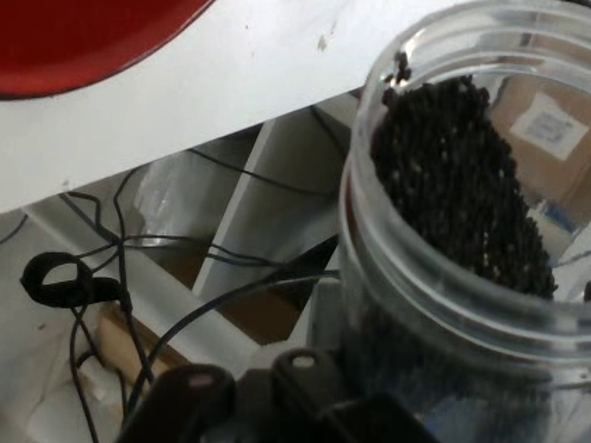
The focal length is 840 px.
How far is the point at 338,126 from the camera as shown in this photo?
1.23 metres

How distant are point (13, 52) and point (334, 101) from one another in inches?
39.53

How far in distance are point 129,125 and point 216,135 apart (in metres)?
0.07

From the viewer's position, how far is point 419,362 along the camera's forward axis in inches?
5.69

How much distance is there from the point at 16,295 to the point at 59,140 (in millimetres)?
1153

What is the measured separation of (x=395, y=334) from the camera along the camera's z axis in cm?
14.6

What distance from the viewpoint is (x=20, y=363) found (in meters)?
1.58

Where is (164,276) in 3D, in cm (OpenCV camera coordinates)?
(-12.7, 5.4, 82.9)

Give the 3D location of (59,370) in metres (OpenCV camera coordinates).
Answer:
(-0.468, 0.297, 1.721)

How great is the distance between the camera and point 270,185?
1.45m

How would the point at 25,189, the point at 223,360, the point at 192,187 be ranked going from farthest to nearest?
the point at 192,187
the point at 223,360
the point at 25,189

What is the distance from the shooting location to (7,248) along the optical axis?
131.3 cm

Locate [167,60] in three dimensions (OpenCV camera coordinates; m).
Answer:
(-0.054, -0.067, 0.359)

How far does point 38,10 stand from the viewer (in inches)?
8.49

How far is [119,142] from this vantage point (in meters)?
0.37

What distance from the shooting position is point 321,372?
14.0cm

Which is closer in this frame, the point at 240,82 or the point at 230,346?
the point at 240,82

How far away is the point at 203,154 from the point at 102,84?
1.24 meters

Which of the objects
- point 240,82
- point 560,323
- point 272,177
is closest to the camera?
point 560,323

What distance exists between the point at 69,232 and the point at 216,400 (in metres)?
0.74

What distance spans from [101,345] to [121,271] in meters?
1.09

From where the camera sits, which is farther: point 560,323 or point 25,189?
point 25,189

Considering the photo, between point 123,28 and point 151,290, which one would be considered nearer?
point 123,28
